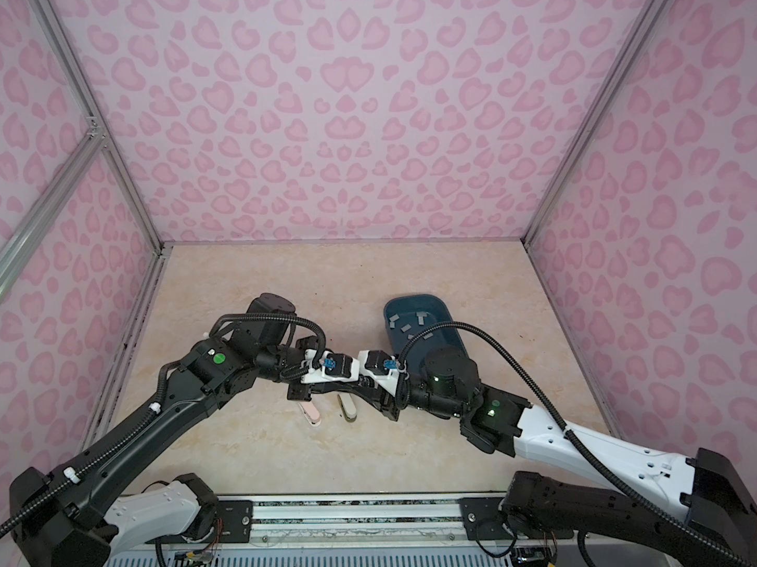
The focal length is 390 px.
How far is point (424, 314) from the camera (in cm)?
105.0
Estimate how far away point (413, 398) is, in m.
0.626
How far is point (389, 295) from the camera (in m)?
1.100
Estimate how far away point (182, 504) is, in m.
0.604
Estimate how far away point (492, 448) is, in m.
0.553
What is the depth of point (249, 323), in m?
0.551
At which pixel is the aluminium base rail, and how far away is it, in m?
(489, 522), 0.744 m
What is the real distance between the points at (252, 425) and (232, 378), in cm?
42.4
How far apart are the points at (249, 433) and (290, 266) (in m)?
0.496
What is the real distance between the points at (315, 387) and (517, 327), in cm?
68.2
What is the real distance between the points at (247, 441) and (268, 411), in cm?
7.7
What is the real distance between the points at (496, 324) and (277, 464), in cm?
66.1
